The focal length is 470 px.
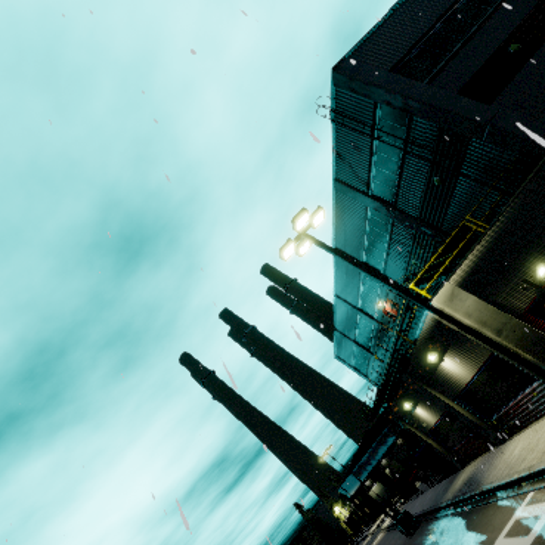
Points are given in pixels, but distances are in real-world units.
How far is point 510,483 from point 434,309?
19.2ft

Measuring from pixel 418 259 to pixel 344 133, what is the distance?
9.72 metres

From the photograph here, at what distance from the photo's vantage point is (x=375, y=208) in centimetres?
3028

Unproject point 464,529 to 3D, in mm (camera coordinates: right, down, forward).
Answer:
(6903, 9480, 18291)

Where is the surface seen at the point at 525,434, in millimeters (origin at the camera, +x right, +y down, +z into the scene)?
(9134, 6052, 18911)

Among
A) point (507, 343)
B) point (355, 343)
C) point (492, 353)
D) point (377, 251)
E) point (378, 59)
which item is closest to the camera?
point (507, 343)

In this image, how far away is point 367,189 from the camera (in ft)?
97.7

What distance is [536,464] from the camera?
1415 centimetres

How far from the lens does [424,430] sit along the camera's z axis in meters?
29.7

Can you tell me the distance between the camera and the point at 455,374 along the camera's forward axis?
21066mm

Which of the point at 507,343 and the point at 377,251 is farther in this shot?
the point at 377,251

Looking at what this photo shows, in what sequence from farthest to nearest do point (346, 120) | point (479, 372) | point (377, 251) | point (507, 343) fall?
point (377, 251), point (346, 120), point (479, 372), point (507, 343)

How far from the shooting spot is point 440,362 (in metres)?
21.1

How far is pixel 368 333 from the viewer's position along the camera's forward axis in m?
46.9

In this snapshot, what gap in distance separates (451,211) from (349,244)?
10.3 m

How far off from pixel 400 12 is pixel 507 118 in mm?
8722

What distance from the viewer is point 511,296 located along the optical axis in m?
17.4

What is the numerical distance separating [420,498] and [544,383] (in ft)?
88.5

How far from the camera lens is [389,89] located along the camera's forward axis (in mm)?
22758

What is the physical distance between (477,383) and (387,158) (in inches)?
489

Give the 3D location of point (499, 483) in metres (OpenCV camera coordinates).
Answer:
(7.34, 7.00, 16.66)

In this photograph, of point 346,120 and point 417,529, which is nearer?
point 346,120

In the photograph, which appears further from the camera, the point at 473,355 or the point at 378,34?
the point at 378,34
